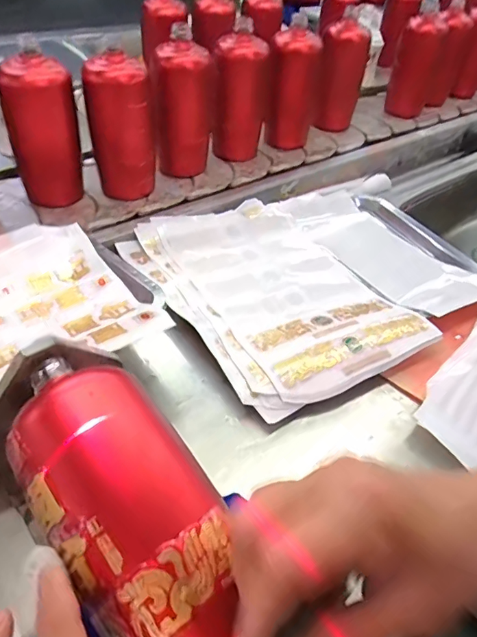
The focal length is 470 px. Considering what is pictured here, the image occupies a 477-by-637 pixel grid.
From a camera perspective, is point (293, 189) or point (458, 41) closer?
point (293, 189)

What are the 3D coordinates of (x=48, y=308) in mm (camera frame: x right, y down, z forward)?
(-175, -9, 436)

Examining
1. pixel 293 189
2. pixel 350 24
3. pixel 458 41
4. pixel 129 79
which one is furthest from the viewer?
pixel 458 41

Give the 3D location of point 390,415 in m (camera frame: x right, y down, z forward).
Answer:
(0.136, 0.087, 0.425)

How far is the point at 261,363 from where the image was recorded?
17.41 inches

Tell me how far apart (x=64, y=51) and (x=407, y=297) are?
1.184 metres

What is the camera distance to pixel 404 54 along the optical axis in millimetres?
1038

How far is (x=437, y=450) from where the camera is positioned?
397mm

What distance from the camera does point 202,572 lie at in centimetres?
21.4

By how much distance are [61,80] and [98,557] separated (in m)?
0.520

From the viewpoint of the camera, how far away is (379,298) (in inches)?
21.50

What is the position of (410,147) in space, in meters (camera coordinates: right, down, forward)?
(0.335, -0.331, 0.921)

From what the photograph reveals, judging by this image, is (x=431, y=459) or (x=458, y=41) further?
(x=458, y=41)

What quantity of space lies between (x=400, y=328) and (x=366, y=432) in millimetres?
127

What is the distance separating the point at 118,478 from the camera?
24.9 cm

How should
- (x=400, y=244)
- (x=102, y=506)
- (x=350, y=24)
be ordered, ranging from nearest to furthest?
(x=102, y=506), (x=400, y=244), (x=350, y=24)

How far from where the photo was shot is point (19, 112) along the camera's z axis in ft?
1.806

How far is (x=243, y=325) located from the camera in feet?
1.621

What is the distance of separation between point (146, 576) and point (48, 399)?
10.8cm

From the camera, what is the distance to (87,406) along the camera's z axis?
26.4 cm

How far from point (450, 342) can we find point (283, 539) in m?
0.390

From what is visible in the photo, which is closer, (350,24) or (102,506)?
(102,506)

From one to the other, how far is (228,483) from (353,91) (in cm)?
77.0
